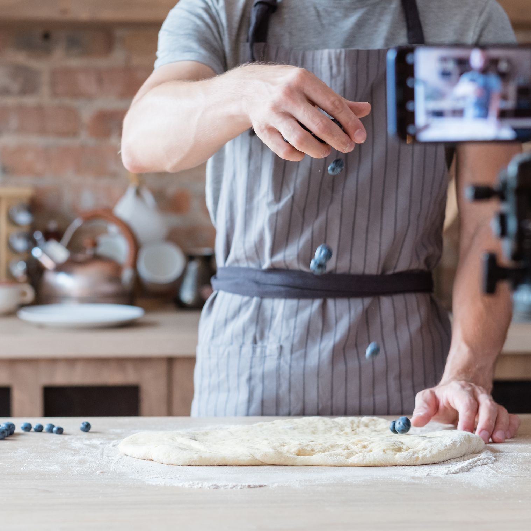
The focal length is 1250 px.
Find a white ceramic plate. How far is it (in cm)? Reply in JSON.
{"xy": [80, 315], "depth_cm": 224.9}
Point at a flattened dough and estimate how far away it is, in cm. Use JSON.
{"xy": [300, 445], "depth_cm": 138.3}
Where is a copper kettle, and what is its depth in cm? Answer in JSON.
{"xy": [86, 267], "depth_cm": 237.4}
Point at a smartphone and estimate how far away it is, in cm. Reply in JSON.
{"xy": [478, 92], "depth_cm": 106.3}
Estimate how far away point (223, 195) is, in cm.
174.9
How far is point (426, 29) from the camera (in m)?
1.773
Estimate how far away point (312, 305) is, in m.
1.682
